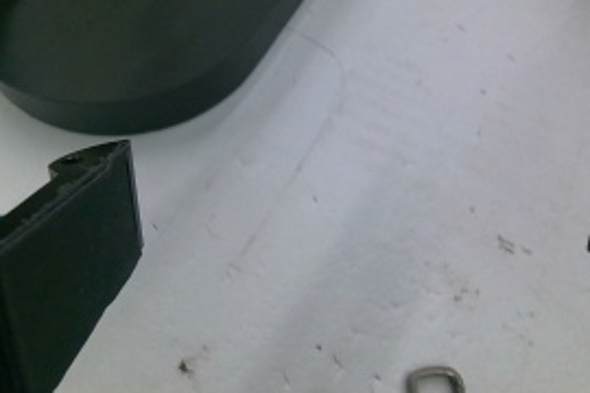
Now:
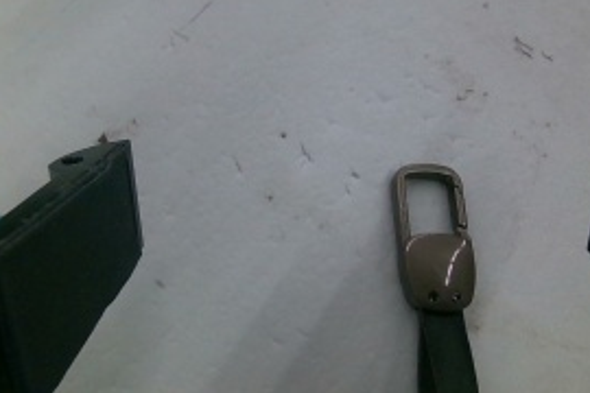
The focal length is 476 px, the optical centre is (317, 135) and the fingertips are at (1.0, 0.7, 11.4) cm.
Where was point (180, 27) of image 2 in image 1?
[233, 260]
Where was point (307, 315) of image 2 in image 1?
out of view
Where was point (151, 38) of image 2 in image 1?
[212, 272]
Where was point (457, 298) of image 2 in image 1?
out of view
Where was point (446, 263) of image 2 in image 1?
out of view
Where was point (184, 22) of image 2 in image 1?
[236, 255]
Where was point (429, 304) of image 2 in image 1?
out of view
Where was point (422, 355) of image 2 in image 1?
out of view
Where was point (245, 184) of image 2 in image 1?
out of view
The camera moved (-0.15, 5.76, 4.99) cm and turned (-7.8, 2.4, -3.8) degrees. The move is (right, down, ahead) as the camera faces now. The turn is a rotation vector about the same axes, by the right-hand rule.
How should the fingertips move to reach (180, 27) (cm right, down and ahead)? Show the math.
Same point in image 1: (233, 260)
Lens distortion: small
With the camera's turn undone = (233, 260) rotated by (7.8, -2.4, 3.8) degrees = (209, 187)
Disparity in y = 187 − 27 = 160 px
Pixels from centre = 187 − 135 = 52 px
Depth = (focal length × move down − pixels from centre × move ahead) / disparity = (476 × 5.76 − 52 × 4.99) / 160 = (2741.76 − 259.48) / 160 = 2482.28 / 160 = 15.5 cm
Right of the camera = (x − centre x) × depth / focal length = (180 − 317) × 15.5 / 476 = -4.5 cm
Down from the camera = (y − centre y) × depth / focal length = (27 − 135) × 15.5 / 476 = -3.5 cm
From the fingertips = (right, down, depth) − fingertips = (-4.5, -3.5, 15.5) − (1.0, 0.7, 11.4) = (-5.5, -4.2, 4.1) cm
Between the fingers? no
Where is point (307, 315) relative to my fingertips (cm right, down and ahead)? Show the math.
Same point in image 1: out of view, so can't triangulate
Depth ≈ 13.0 cm
Right of the camera = (x − centre x) × depth / focal length = (307 − 317) × 13.0 / 476 = -0.3 cm
Down from the camera = (y − centre y) × depth / focal length = (315 − 135) × 13.0 / 476 = 4.9 cm
From the fingertips = (right, down, depth) − fingertips = (-0.3, 4.9, 13.0) − (1.0, 0.7, 11.4) = (-1.3, 4.2, 1.6) cm
Between the fingers? no
